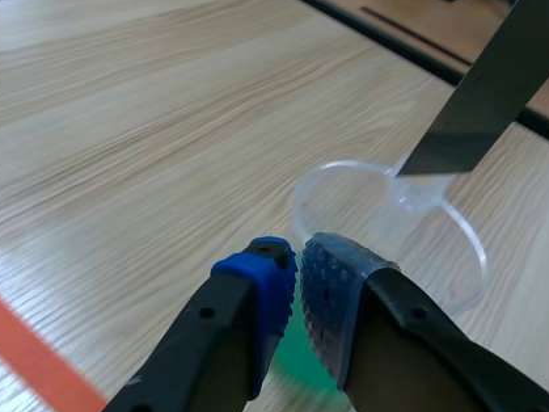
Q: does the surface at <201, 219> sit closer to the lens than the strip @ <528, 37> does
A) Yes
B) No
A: B)
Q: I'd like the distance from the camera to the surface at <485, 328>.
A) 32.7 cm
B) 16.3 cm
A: A)
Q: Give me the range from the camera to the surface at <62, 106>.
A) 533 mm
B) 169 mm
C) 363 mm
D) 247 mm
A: C)
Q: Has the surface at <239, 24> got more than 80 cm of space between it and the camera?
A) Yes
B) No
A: B)
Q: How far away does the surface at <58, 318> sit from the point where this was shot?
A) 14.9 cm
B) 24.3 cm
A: B)
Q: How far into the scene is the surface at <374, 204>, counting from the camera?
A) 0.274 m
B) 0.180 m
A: A)
